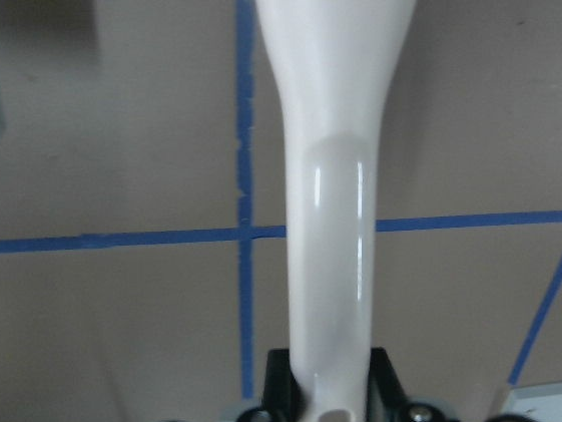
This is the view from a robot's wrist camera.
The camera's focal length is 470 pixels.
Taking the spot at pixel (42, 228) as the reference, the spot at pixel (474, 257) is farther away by 5.2 cm.
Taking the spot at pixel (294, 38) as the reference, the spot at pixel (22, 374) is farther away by 24.8 cm.
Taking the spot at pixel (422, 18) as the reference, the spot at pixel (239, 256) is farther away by 6.9 cm.
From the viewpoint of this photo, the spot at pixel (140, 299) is 32.6 cm away.
